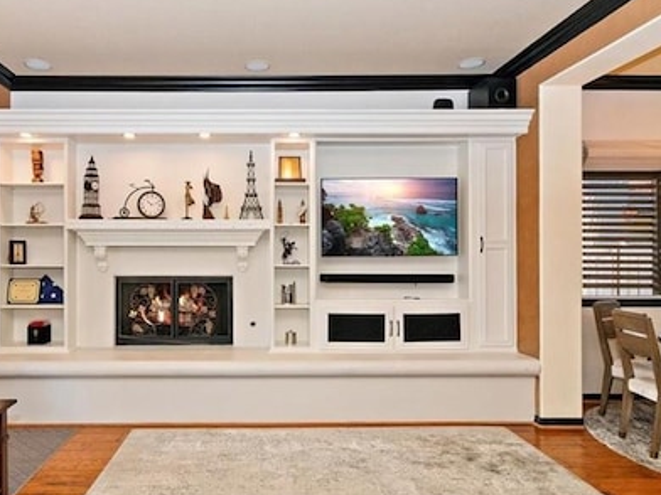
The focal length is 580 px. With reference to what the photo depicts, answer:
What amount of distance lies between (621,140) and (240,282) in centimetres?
364

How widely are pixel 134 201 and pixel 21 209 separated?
0.96m

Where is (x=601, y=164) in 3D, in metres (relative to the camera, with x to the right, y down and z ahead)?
(2.36, -0.74, 5.48)

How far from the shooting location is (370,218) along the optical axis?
195 inches

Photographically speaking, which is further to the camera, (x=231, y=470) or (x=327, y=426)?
(x=327, y=426)

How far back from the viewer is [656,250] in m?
5.72

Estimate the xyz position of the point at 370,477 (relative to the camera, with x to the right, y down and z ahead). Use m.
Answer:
(0.22, 1.34, 3.41)

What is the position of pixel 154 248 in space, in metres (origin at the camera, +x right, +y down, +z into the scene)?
(-1.55, 0.01, 4.91)

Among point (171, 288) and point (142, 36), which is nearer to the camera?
point (142, 36)

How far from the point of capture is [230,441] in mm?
3926

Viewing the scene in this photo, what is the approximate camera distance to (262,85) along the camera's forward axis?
4.95 meters

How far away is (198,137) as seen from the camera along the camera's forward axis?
477 centimetres

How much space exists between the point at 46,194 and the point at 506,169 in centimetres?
385

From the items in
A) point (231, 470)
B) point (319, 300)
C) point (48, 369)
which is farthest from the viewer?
point (319, 300)

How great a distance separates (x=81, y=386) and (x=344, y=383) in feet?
6.57

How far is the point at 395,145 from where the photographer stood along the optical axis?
5.16m

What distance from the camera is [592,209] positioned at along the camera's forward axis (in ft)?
18.4

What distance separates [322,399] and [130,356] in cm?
154

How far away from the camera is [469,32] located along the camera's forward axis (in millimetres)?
4145

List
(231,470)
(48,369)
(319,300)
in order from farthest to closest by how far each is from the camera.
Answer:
(319,300) > (48,369) > (231,470)

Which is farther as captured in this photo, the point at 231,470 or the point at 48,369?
the point at 48,369

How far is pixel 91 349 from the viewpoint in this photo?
4686mm

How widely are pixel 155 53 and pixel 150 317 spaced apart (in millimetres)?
2197
